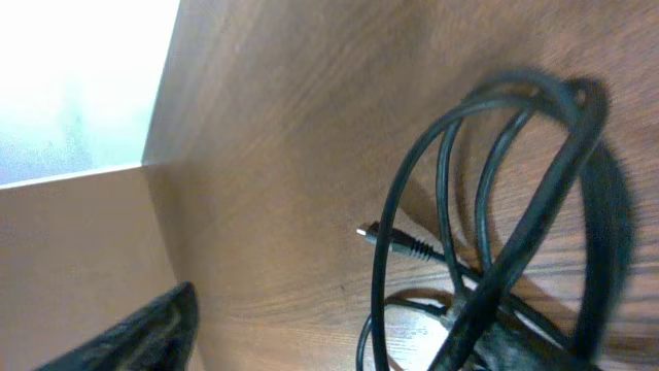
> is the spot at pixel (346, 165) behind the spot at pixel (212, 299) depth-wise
no
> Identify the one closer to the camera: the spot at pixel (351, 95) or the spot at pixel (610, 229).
spot at pixel (610, 229)
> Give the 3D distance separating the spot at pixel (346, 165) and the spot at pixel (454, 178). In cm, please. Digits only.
8.5
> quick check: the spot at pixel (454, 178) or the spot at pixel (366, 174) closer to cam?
spot at pixel (454, 178)
